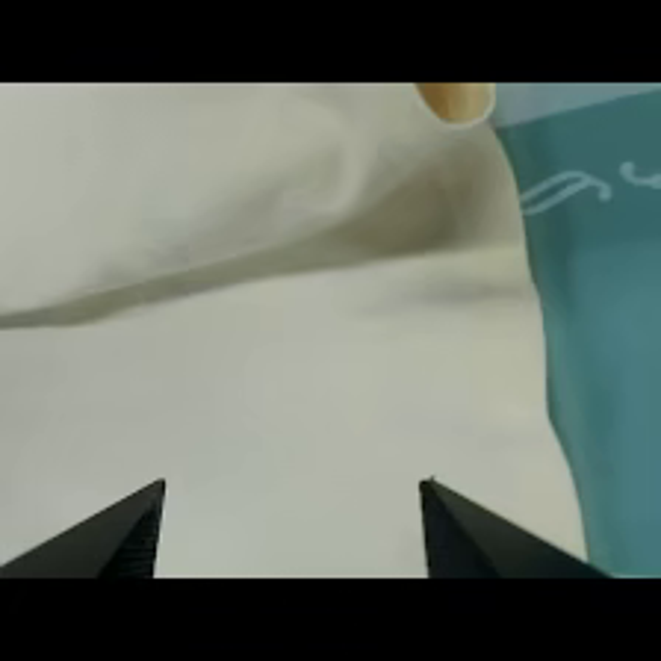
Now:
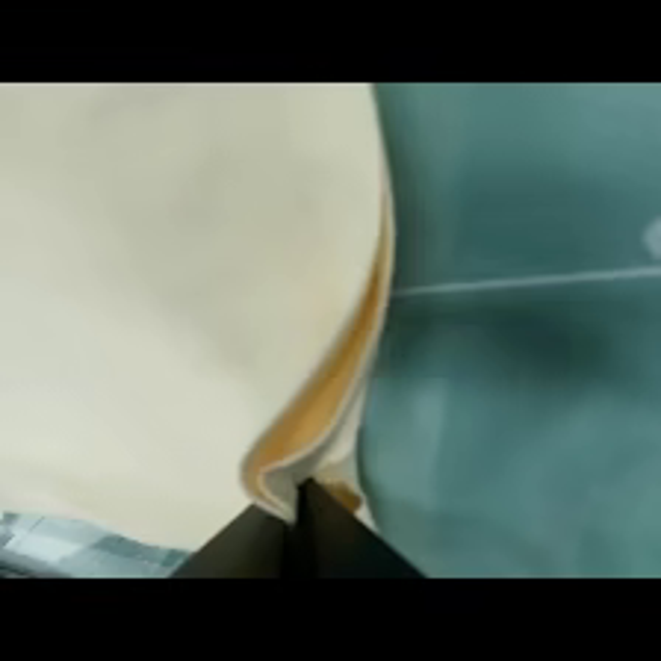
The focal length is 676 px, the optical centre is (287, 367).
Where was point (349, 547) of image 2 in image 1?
on the gripper
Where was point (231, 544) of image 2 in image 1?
on the gripper
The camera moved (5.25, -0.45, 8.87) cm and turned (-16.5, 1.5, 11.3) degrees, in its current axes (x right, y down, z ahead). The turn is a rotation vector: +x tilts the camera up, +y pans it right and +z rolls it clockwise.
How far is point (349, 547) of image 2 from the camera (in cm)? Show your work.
Match in image 1: it moves with the camera, so can't triangulate
Depth by eye ≈ 14.4 cm
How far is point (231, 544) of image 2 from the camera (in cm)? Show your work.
Match in image 1: it moves with the camera, so can't triangulate
Depth by eye ≈ 14.6 cm
